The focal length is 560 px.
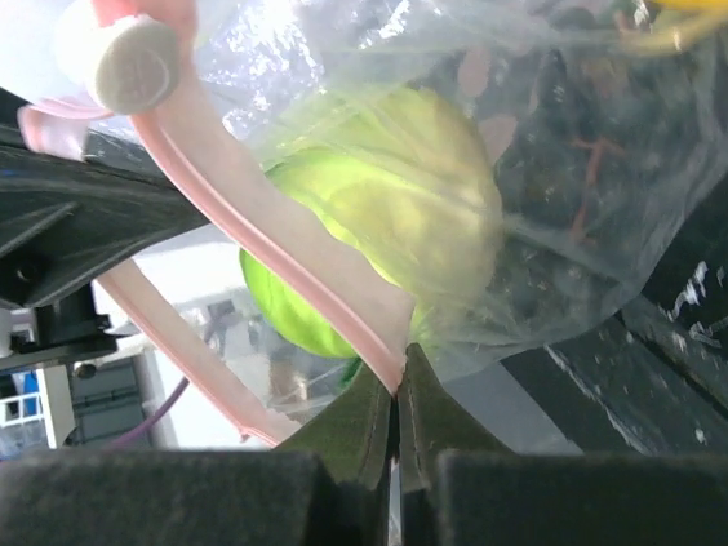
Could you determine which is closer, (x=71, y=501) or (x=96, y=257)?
(x=71, y=501)

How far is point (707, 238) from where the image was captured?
1.068 feet

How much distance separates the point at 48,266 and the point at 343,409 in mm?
137

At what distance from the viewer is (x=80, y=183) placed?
154mm

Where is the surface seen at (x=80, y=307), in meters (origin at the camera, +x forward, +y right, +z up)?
(0.495, -0.242, -0.030)

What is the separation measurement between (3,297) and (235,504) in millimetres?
180

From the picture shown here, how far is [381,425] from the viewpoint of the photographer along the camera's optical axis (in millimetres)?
90

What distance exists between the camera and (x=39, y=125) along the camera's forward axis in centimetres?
15.5

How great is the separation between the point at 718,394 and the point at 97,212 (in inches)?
13.97

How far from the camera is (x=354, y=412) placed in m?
0.094

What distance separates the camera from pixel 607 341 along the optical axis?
406 millimetres

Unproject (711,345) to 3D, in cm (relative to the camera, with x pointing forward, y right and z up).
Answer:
(33.3, 21.7, -4.5)

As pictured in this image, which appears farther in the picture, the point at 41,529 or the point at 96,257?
the point at 96,257

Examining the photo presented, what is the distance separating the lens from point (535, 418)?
48.9 centimetres

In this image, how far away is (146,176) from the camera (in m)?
0.158

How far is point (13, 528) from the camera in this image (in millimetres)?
32

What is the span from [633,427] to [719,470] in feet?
1.364

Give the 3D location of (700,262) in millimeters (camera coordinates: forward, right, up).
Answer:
(332, 209, 6)

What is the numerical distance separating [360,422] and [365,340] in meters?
0.041

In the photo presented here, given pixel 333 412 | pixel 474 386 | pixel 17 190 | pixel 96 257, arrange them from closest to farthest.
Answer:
pixel 333 412, pixel 17 190, pixel 96 257, pixel 474 386

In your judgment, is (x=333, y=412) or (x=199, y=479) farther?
(x=333, y=412)

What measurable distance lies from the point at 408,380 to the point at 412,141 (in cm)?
10.0

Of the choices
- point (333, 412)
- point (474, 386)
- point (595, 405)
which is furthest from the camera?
point (474, 386)
